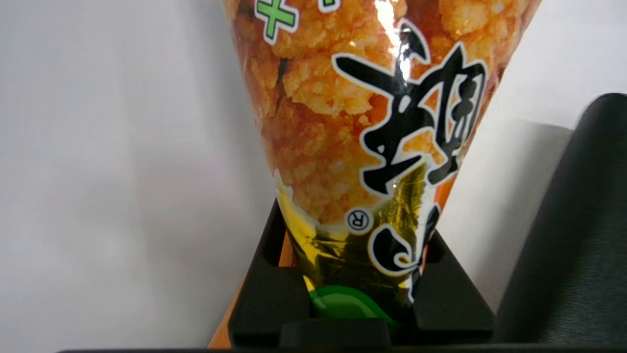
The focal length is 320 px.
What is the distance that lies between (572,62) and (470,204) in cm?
14.6

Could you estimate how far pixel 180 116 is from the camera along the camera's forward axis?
241mm

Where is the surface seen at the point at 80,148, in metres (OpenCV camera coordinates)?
(-0.195, -0.026, 0.255)

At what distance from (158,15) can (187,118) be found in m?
0.10

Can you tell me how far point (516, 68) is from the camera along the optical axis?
25.8 cm

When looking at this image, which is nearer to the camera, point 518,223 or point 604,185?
point 604,185

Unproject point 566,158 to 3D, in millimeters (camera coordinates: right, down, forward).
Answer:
(136, -12, 172)

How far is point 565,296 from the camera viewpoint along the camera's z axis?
139 millimetres

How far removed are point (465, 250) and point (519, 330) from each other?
64 millimetres

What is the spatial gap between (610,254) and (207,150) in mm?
239

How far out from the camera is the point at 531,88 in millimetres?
242

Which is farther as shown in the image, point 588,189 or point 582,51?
point 582,51

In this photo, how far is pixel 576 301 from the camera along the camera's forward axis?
13.7 centimetres

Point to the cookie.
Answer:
(363, 122)

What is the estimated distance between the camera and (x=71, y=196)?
25.0cm

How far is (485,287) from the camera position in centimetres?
18.2

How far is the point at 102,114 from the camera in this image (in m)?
0.26

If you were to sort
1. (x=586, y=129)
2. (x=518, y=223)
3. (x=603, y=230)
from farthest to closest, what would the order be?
(x=518, y=223) > (x=586, y=129) > (x=603, y=230)
